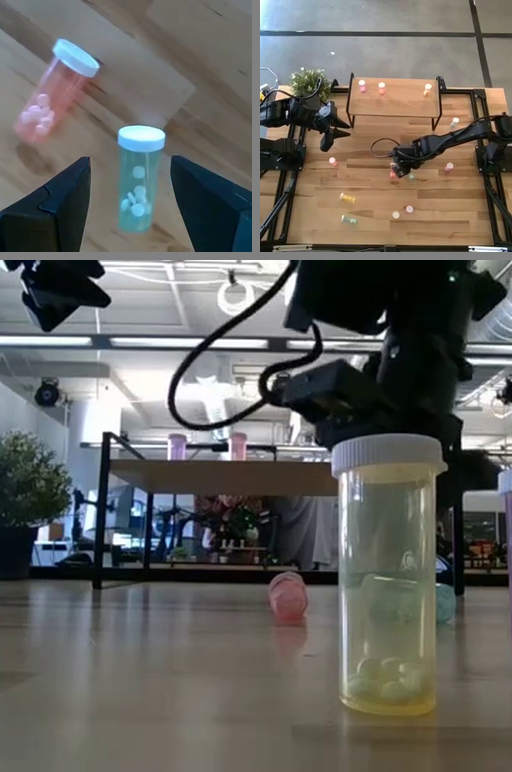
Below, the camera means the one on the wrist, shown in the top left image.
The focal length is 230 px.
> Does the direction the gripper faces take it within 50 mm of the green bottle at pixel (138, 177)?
Yes.
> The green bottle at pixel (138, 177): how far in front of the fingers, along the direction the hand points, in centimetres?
Still 2.7 cm.
